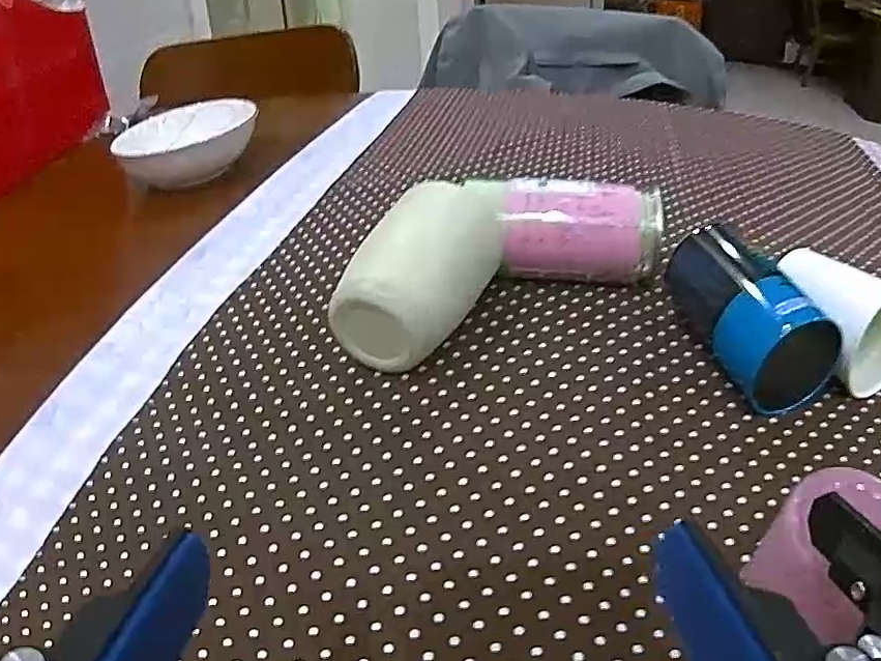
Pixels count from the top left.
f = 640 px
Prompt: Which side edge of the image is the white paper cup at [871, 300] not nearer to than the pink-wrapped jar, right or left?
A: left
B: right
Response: A: left

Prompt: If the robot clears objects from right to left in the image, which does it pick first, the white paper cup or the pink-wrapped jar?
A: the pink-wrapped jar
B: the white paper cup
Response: B: the white paper cup

